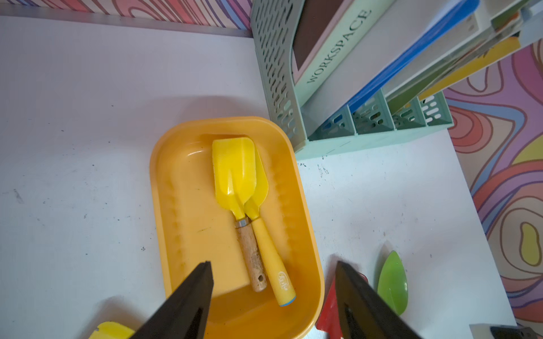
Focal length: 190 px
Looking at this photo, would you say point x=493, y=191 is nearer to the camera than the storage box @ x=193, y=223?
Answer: No
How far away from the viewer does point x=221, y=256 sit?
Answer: 24.9 centimetres
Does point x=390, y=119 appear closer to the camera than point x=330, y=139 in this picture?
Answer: No
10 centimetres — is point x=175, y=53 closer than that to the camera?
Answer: No
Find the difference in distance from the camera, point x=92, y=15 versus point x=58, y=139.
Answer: 5.0 centimetres
